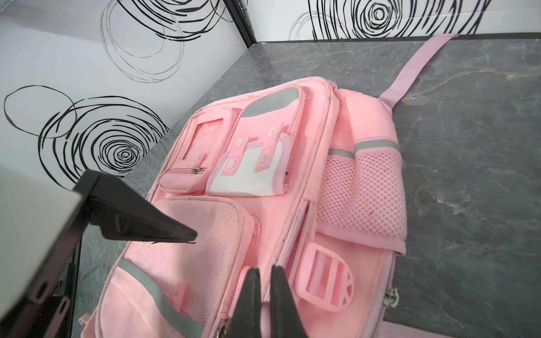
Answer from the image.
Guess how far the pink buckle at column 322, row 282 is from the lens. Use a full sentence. The estimated depth of the pink buckle at column 322, row 282 from the camera is 13.1cm.
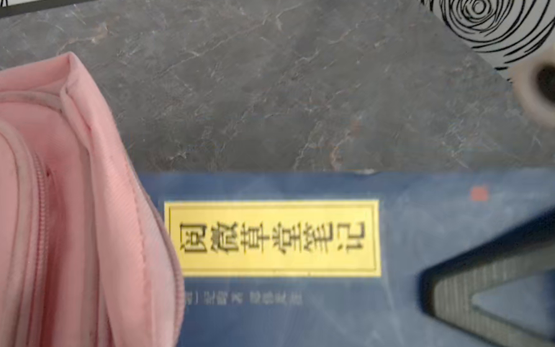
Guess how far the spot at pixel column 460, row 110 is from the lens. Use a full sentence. The estimated depth of the spot at pixel column 460, row 110 from the camera is 59.9cm.
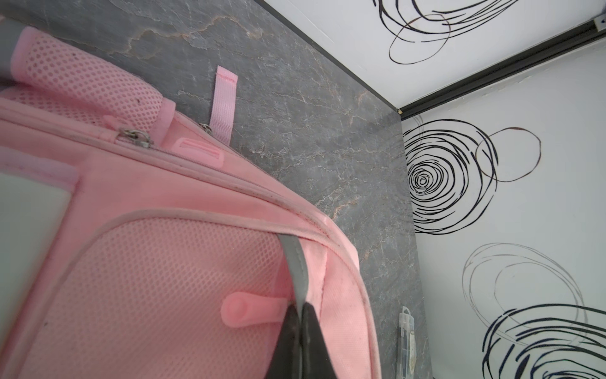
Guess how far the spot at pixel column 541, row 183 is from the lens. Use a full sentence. The estimated depth of the spot at pixel column 541, row 183 from the camera is 46.5cm.
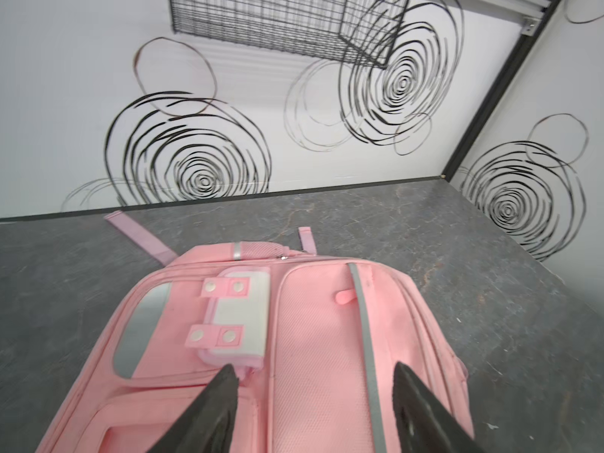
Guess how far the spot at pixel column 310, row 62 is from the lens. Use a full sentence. The estimated depth of the spot at pixel column 310, row 62 from the camera is 50.2cm.
